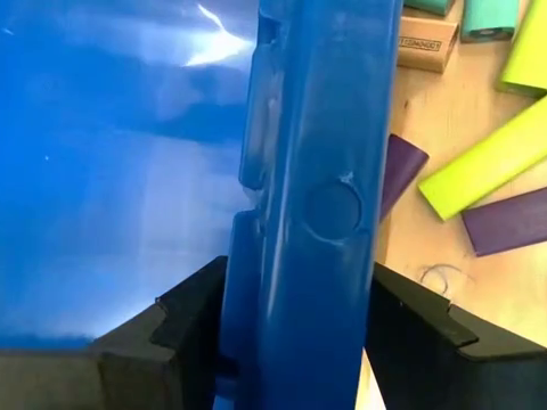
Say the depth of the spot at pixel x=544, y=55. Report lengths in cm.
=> 11.7 cm
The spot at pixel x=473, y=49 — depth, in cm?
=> 13.2 cm
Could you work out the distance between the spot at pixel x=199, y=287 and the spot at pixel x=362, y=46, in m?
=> 0.058 m
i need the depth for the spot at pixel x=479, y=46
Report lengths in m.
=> 0.132 m
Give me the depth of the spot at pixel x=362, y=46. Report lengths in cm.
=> 6.6 cm
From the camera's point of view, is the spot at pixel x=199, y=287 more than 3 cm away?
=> yes
